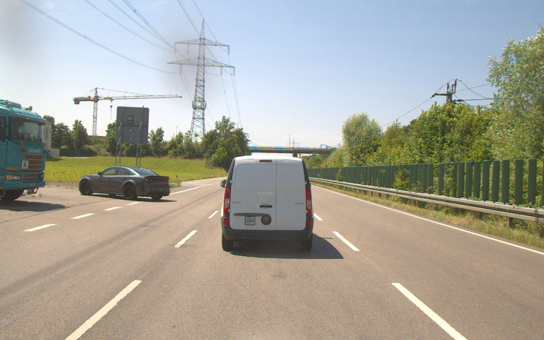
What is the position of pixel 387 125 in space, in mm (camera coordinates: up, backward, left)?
(3642, -43274, -9943)

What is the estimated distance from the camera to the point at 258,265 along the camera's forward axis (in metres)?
8.07

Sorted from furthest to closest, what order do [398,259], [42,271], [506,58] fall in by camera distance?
1. [506,58]
2. [398,259]
3. [42,271]

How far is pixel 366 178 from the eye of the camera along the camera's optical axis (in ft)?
113

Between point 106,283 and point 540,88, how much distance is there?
16225mm

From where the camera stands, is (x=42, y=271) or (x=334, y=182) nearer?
(x=42, y=271)

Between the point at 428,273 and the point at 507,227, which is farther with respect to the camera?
the point at 507,227

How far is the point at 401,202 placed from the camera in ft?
80.5

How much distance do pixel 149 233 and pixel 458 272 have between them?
23.4ft

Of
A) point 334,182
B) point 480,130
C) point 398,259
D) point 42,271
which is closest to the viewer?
point 42,271

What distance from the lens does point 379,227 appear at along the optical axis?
14083 millimetres

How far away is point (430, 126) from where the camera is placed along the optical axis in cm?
2774

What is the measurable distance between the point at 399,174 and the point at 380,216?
27.9 ft

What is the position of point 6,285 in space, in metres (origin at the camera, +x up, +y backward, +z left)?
(-1.40, -6.52, 3.38)

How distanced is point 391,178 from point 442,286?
20.9 meters

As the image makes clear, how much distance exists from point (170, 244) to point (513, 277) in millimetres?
6352

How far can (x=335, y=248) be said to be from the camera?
1012cm

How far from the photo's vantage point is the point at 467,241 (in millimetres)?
11484

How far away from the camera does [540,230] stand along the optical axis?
12.5 meters

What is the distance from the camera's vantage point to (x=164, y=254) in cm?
911

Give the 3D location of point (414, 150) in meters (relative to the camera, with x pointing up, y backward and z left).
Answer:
(1.09, -30.66, -8.67)

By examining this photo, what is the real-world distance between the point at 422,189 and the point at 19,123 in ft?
54.6
